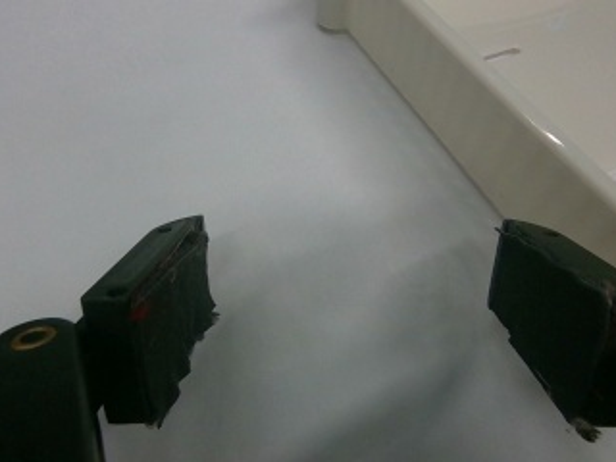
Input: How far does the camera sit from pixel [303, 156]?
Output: ~142 millimeters
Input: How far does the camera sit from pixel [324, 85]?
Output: ~160 millimeters
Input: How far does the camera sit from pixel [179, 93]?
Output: ~159 millimeters
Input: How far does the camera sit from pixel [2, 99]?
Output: ~157 millimeters
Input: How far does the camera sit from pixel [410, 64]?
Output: ~139 millimeters
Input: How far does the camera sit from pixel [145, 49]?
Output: ~172 millimeters
